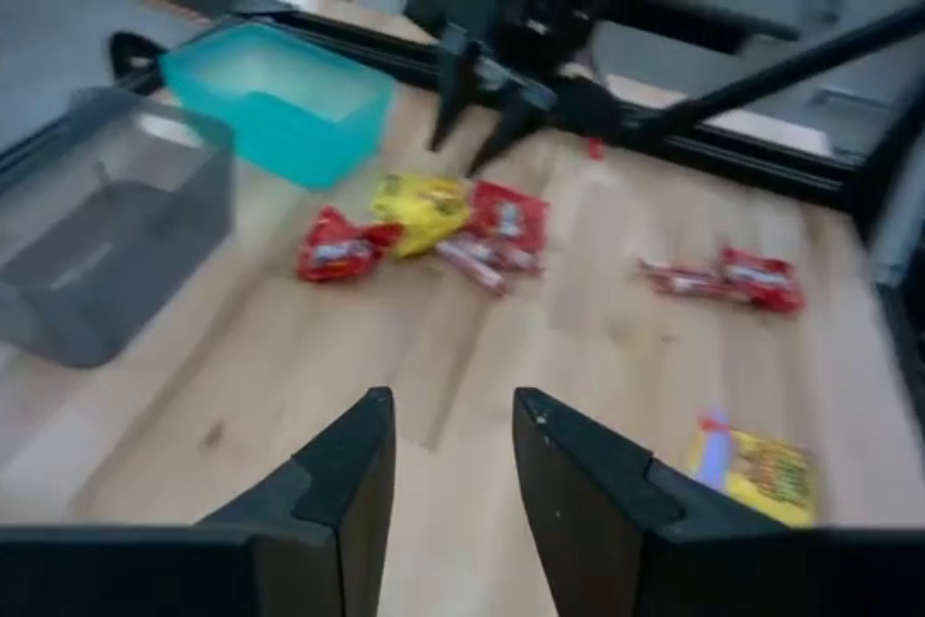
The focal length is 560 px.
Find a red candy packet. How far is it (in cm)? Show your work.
Location: (341, 251)
Endpoints: (306, 239), (379, 259)
Size in pixels = √((379 − 306)² + (259 − 239)²) = 76 px
Real size ≈ 5.9 cm
Depth = focal length × real size / size in pixels = 560 × 5.9 / 76 = 43.5 cm
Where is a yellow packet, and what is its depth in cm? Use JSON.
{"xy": [768, 468], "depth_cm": 33.7}
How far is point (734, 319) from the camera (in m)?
0.45
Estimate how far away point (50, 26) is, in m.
2.41
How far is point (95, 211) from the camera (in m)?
0.45
